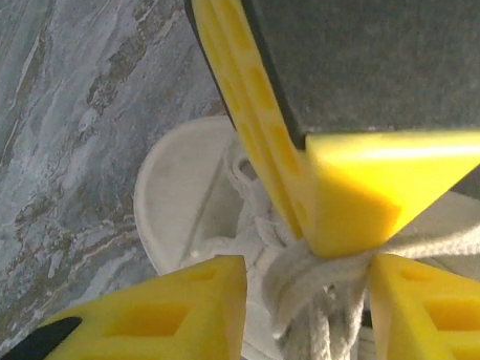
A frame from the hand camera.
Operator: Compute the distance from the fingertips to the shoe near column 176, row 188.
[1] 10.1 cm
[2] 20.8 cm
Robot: 1
